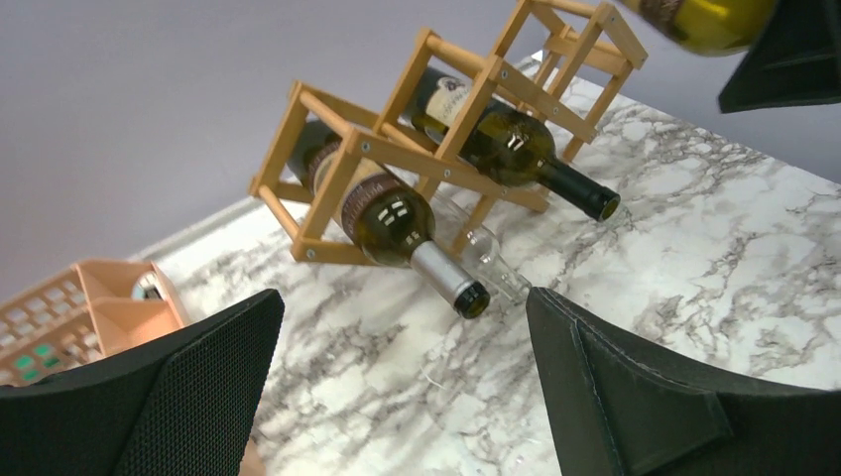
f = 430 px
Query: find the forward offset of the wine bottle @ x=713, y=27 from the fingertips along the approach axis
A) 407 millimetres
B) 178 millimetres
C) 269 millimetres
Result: B
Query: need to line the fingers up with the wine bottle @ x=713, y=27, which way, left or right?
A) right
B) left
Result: A
